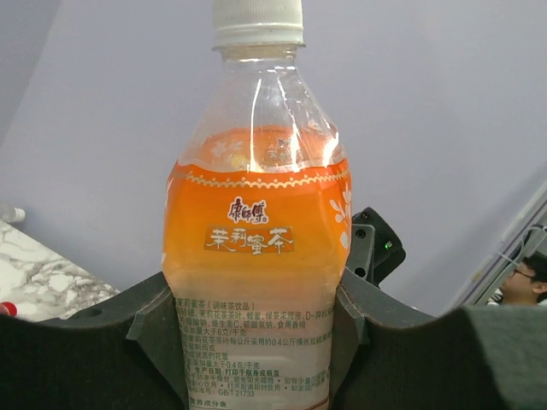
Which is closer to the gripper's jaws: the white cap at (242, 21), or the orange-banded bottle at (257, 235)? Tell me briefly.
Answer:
It would be the orange-banded bottle.
